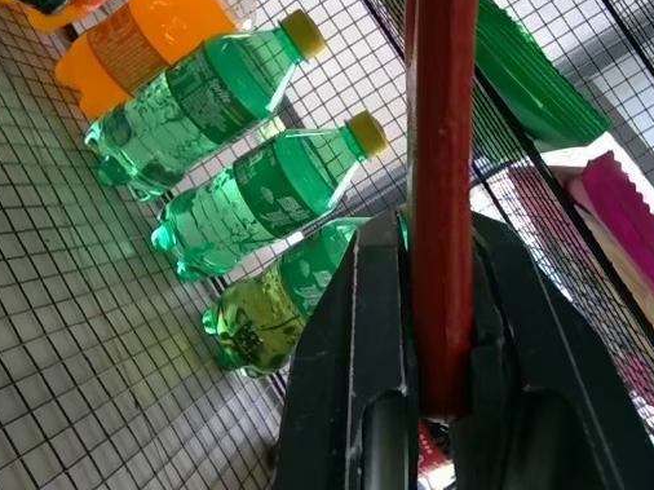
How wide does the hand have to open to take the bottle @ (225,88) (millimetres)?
~54 millimetres
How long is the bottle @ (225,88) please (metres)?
~0.158 metres
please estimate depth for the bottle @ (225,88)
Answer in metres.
~0.290 metres
